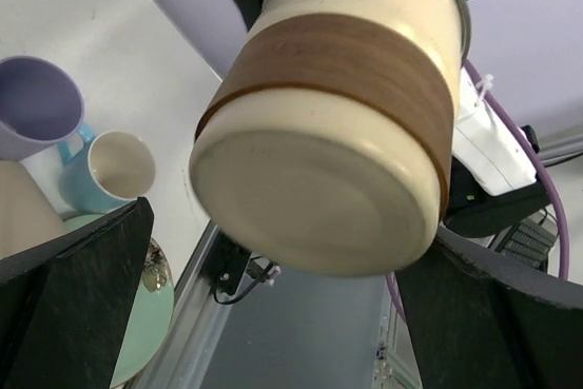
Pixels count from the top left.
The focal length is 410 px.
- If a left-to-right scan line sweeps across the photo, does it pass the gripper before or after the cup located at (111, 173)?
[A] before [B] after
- B
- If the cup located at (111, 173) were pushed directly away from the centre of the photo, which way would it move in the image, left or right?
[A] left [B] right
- A
